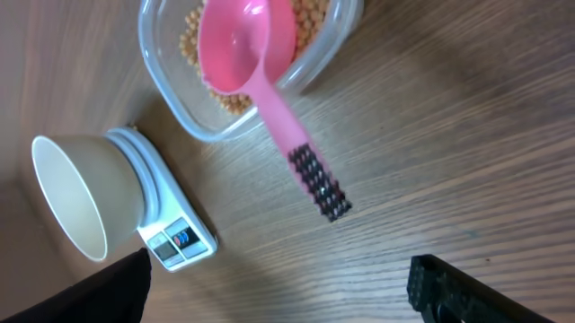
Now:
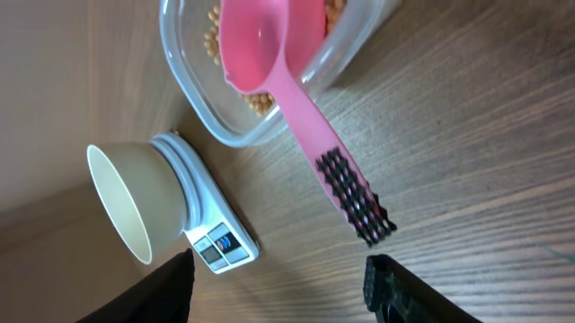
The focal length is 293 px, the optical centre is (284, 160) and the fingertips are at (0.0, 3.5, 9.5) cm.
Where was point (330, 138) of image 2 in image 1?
[301, 135]
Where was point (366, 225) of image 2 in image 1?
[328, 205]
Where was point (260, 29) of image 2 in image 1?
[235, 37]
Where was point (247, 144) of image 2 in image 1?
[219, 139]
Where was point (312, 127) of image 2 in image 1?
[286, 126]
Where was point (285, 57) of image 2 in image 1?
[264, 65]
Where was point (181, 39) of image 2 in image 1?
[158, 38]
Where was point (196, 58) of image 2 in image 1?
[172, 58]
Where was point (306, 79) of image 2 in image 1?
[282, 86]
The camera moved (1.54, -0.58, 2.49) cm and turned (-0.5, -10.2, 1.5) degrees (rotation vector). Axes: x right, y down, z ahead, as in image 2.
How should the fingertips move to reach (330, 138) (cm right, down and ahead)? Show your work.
Match in image 1: (301, 135)
Lens distortion: small
With the camera's turn undone = (301, 135) rotated by (0.5, 10.2, -1.5) degrees = (354, 131)
Disparity in x = 354 − 330 = 24 px
Pixels from centre = 354 − 284 = 70 px
Depth = (focal length × move right − pixels from centre × move ahead) / disparity = (293 × 1.54 − 70 × 2.49) / 24 = (451.22 − 174.3) / 24 = 276.92 / 24 = 11.5 cm
Right of the camera = (x − centre x) × depth / focal length = (330 − 284) × 11.5 / 293 = 1.8 cm
Down from the camera = (y − centre y) × depth / focal length = (138 − 160) × 11.5 / 293 = -0.9 cm
Offset = (right, down, depth) − fingertips = (1.8, -0.9, 11.5) − (0.0, 3.5, 9.5) = (1.8, -4.4, 2.0) cm
Would closing now pinch that exact spot? no
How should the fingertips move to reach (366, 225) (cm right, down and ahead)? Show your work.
Match in image 1: (328, 205)
Lens distortion: small
With the camera's turn undone = (328, 205) rotated by (0.5, 10.2, -1.5) degrees = (385, 202)
Disparity in y = 202 − 225 = -23 px
Pixels from centre = 202 − 160 = 42 px
Depth = (focal length × move down − pixels from centre × move ahead) / disparity = (293 × (-0.58) − 42 × 2.49) / (-23) = (-169.94 − 104.58) / (-23) = -274.52 / (-23) = 11.9 cm
Right of the camera = (x − centre x) × depth / focal length = (366 − 284) × 11.9 / 293 = 3.3 cm
Down from the camera = (y − centre y) × depth / focal length = (225 − 160) × 11.9 / 293 = 2.6 cm
Offset = (right, down, depth) − fingertips = (3.3, 2.6, 11.9) − (0.0, 3.5, 9.5) = (3.3, -0.9, 2.4) cm
Would closing now pinch that exact spot? no
